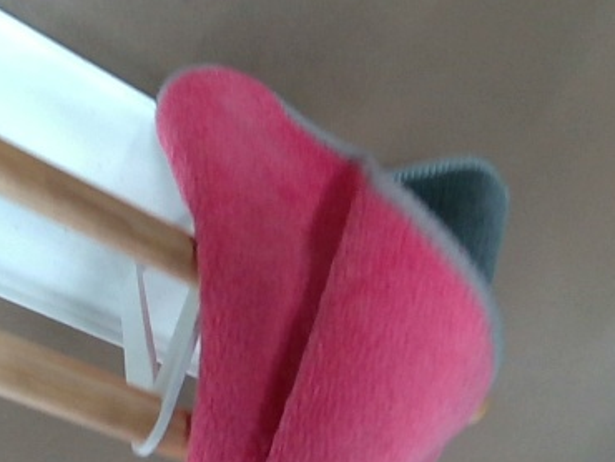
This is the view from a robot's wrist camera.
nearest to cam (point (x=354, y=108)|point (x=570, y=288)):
Point (x=354, y=108)
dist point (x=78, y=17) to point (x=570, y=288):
11.3 inches
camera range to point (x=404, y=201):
7.1 inches
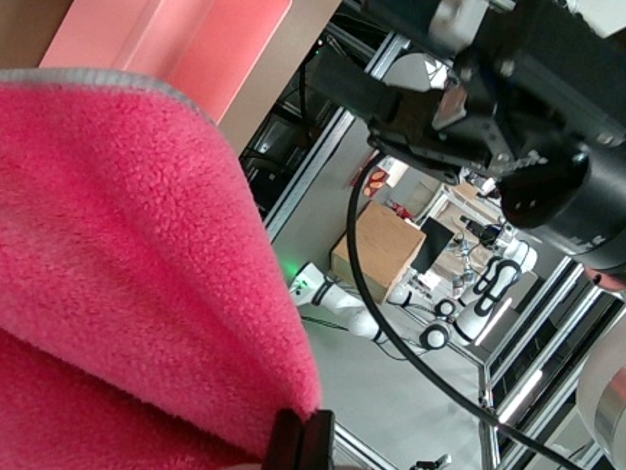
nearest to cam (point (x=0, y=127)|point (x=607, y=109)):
Point (x=0, y=127)
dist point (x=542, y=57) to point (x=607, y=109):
1.4 inches
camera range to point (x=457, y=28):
9.6 inches
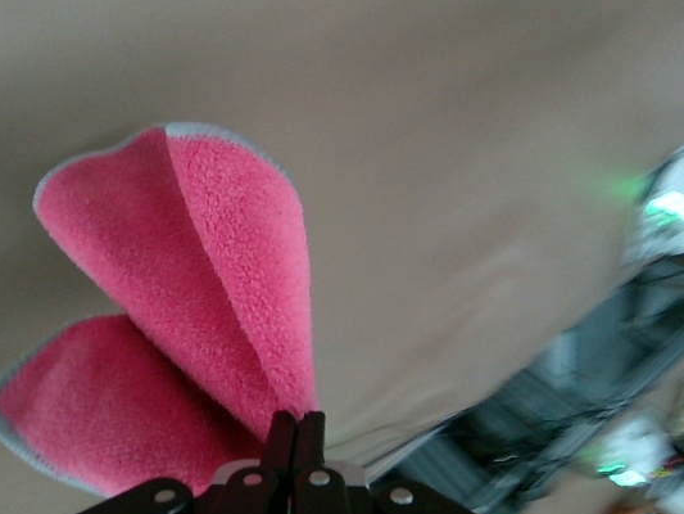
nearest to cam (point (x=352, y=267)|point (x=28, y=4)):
Point (x=28, y=4)
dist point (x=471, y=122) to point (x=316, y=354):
14.5 inches
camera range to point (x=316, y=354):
26.7 inches
